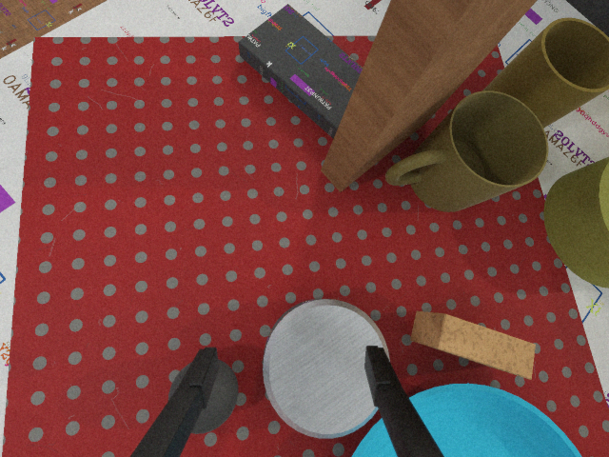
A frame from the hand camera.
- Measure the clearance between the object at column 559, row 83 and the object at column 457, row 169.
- 0.015 meters.
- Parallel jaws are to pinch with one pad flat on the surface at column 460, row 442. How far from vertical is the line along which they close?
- 0 degrees.
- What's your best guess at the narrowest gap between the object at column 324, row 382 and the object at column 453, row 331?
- 0.030 meters.
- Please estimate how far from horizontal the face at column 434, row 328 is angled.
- 90 degrees.
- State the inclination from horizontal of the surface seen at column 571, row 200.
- 90 degrees.
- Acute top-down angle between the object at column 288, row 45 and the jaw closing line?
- 43 degrees.
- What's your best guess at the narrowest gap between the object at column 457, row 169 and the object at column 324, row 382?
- 0.097 meters.
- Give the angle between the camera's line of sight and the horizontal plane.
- 75 degrees.
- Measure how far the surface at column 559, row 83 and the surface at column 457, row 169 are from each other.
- 0.092 meters.
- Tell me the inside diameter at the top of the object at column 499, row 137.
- 0.071 meters.
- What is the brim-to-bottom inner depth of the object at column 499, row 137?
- 0.059 meters.
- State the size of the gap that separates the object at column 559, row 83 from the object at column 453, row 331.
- 0.169 meters.
